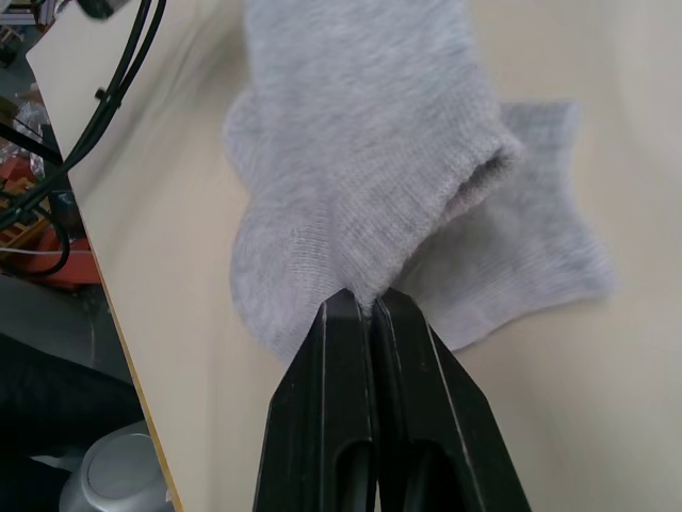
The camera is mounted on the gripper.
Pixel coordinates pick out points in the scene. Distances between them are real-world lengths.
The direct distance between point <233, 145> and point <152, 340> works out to 100mm.
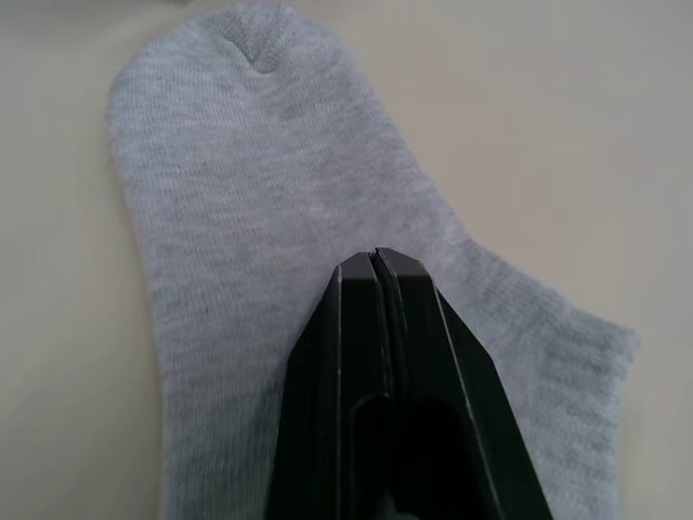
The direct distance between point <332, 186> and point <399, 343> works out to 54mm.
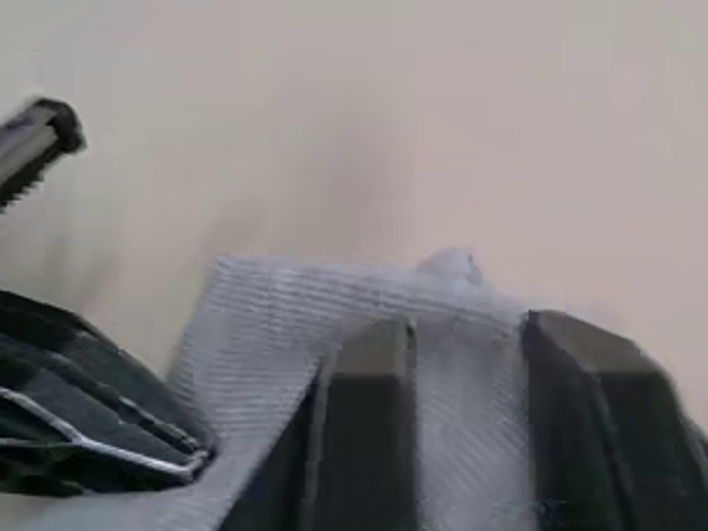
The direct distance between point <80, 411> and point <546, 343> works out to 82mm.
